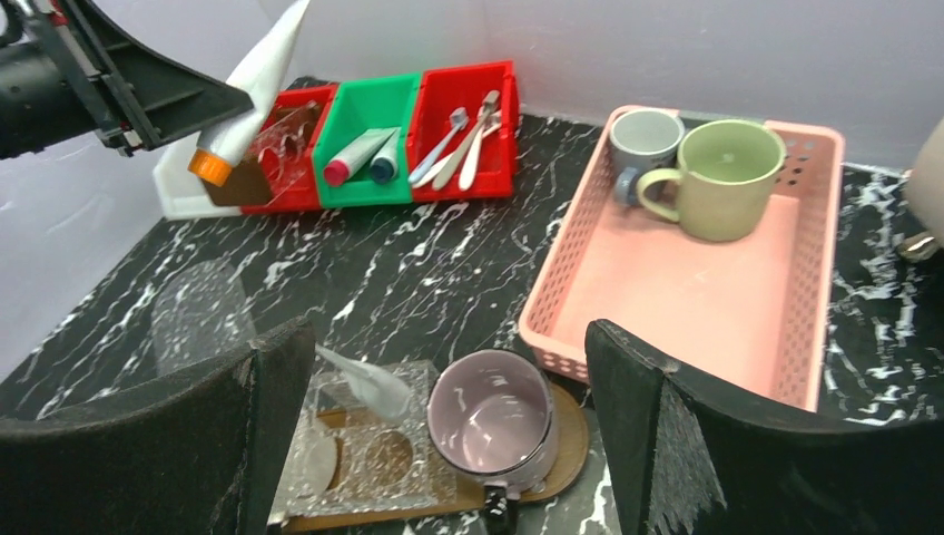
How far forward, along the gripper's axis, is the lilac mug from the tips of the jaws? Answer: 8.9 cm
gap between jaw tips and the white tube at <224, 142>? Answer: 30.3 cm
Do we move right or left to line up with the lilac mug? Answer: right
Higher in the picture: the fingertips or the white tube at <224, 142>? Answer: the white tube at <224, 142>
